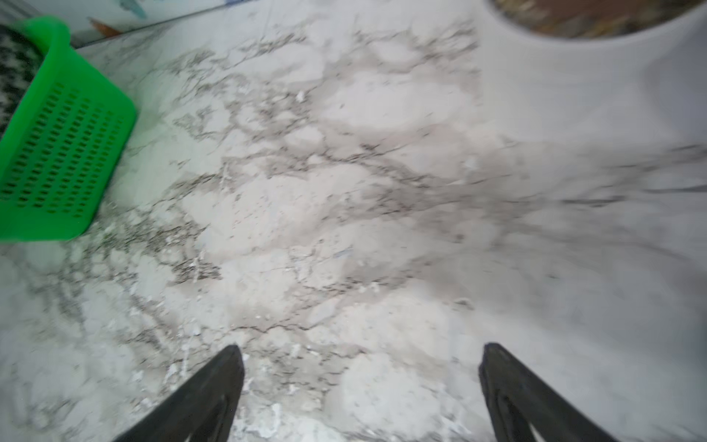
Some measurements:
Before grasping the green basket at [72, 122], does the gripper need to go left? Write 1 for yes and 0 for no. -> 1
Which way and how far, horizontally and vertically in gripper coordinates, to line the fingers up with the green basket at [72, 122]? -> 32.5 centimetres left / 5.5 centimetres up
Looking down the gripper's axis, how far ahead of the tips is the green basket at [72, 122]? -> ~23.2 centimetres
